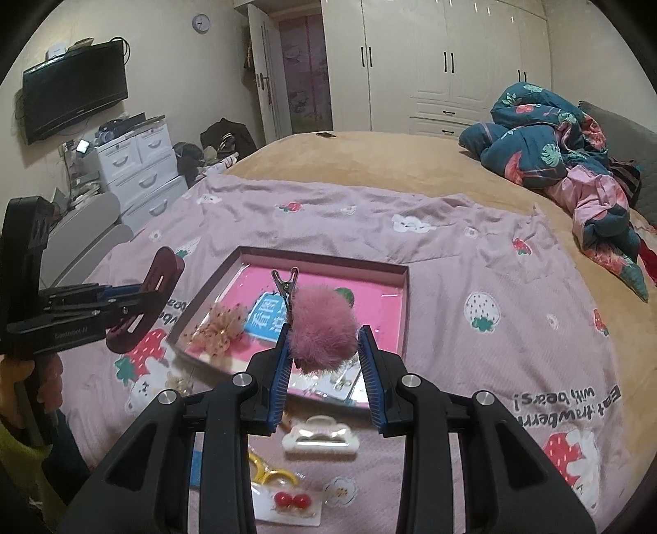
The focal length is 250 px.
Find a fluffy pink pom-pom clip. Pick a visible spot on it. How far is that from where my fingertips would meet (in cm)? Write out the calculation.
Where the fingertips would meet: pixel (328, 339), depth ≈ 12.9 cm
Fluffy pink pom-pom clip: pixel (322, 334), depth ≈ 11.1 cm
Ahead = object depth - fingertip depth = 11.1 - 12.9 = -1.8 cm
Right of the fingertips ≈ -0.3 cm
Down from the fingertips ≈ -0.8 cm
Distance = √(ahead² + right² + down²) = √((-1.8)² + (-0.3)² + (-0.8)²) = 2.0 cm
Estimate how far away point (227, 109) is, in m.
2.079
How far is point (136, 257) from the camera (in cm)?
49.2
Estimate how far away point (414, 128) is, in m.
2.124
